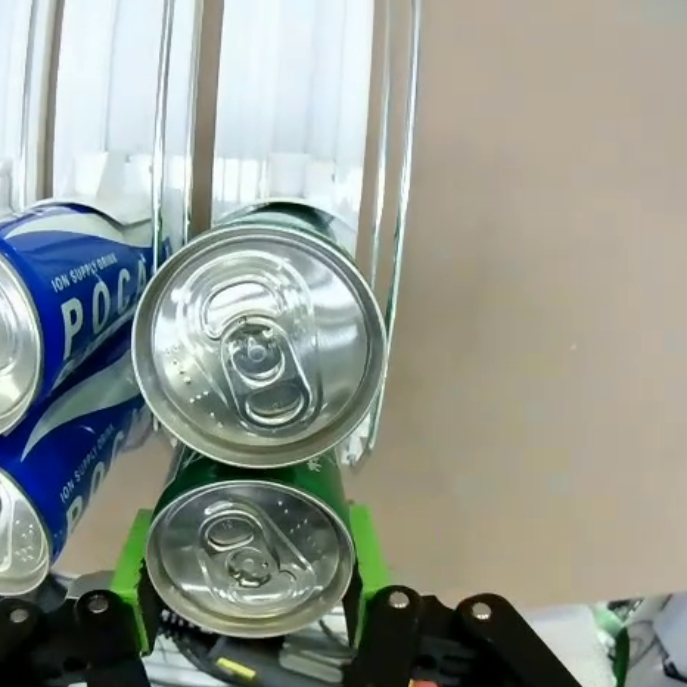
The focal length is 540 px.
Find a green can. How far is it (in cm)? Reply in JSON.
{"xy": [249, 549], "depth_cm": 11.2}
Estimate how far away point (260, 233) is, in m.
0.100
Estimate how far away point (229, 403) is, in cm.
10.8
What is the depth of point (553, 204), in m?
0.220
